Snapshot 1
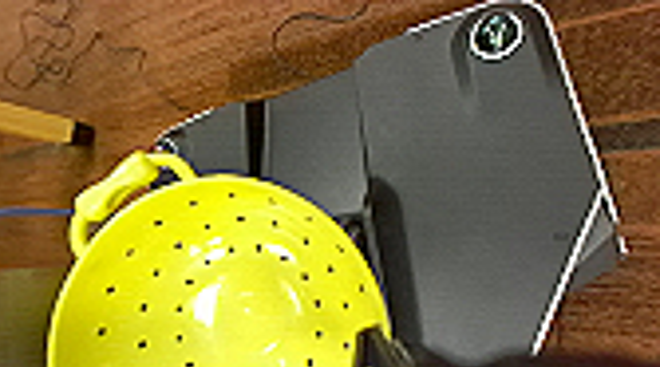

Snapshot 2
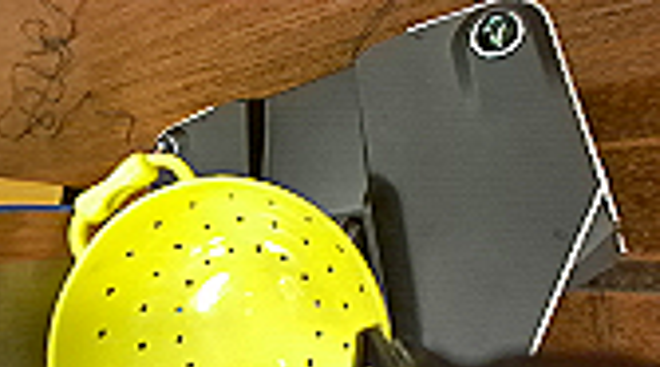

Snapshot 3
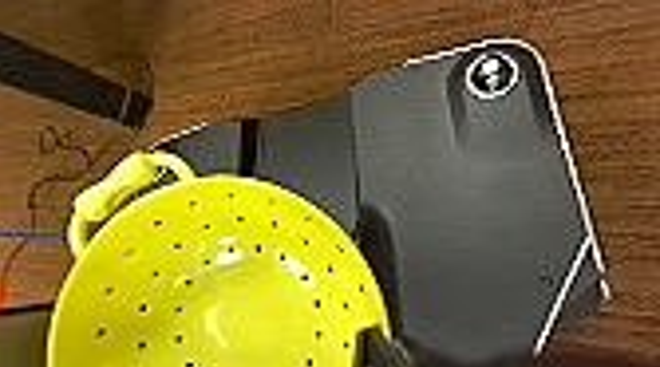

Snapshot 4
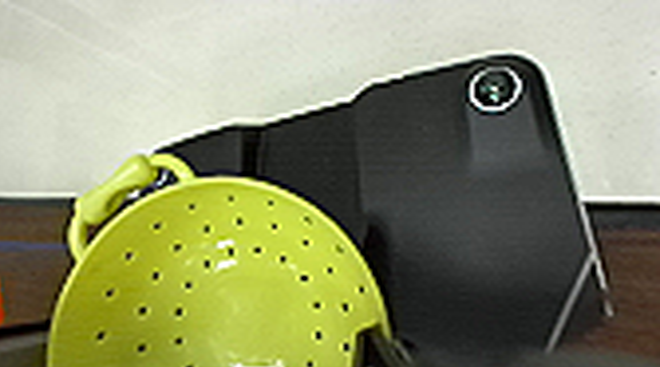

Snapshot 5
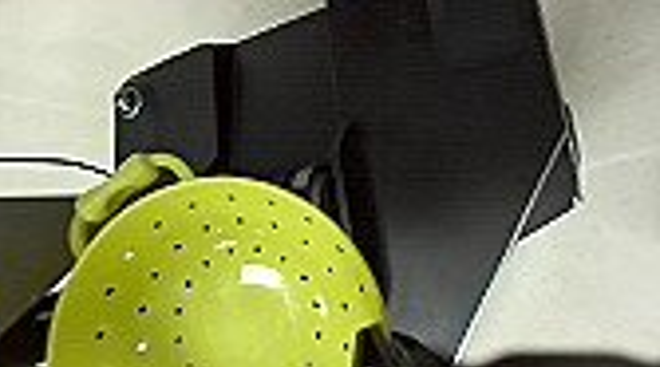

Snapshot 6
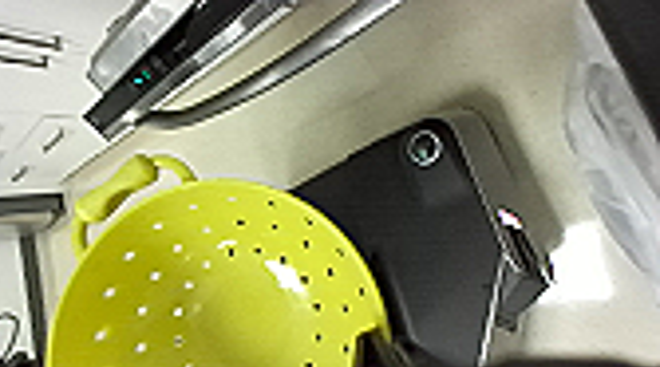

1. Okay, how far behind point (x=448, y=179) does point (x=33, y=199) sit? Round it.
~130 cm.
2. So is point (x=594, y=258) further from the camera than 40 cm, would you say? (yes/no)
Yes.
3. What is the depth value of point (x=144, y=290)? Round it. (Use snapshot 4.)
~14 cm.
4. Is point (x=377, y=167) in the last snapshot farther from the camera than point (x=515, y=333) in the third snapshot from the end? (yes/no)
Yes.
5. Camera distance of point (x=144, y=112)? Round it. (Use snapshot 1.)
~102 cm.
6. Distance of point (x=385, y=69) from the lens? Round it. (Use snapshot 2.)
~47 cm.
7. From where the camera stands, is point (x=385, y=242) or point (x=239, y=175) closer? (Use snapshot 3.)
Point (x=385, y=242).
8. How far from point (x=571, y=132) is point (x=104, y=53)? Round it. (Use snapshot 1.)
~123 cm.
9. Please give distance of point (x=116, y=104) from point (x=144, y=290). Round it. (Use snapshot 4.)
~106 cm.
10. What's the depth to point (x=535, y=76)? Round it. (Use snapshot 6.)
~73 cm.
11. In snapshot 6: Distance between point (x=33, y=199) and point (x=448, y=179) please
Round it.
~217 cm.
